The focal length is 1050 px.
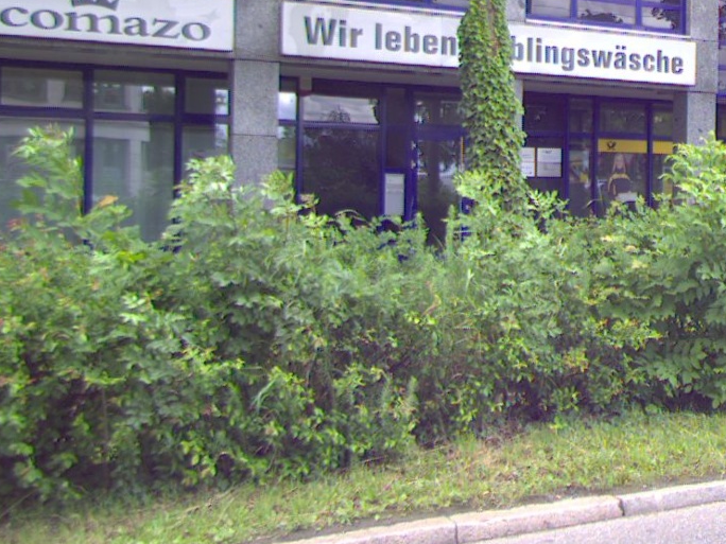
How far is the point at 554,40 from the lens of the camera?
52.7 feet

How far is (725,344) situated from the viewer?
614 cm

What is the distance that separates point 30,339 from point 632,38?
13585mm

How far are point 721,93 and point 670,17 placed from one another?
3971 millimetres

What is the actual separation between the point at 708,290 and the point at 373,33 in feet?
32.5

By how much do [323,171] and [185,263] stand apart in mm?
12720

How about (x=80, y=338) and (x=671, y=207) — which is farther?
(x=671, y=207)

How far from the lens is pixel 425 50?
607 inches

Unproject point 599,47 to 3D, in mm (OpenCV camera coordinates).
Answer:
(3741, -3472, 16303)

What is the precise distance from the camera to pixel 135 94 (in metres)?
17.5

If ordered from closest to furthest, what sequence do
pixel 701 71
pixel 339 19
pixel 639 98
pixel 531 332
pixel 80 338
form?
pixel 80 338 → pixel 531 332 → pixel 339 19 → pixel 701 71 → pixel 639 98

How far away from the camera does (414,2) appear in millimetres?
15415

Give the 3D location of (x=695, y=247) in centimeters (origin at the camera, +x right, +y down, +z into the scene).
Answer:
(198, -13, 605)

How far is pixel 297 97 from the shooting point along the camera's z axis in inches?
702

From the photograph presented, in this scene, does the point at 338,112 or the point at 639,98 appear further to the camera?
the point at 639,98

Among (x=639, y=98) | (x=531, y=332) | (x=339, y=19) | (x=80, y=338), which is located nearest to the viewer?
(x=80, y=338)

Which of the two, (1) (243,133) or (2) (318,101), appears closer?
(1) (243,133)

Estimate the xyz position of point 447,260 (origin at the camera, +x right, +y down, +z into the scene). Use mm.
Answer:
(475, -58, 5910)

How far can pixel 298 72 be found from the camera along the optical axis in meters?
17.7

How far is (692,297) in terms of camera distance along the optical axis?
622cm

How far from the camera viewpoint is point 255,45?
14.8 meters

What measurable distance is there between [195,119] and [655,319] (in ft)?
40.2

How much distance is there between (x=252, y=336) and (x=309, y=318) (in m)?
0.28
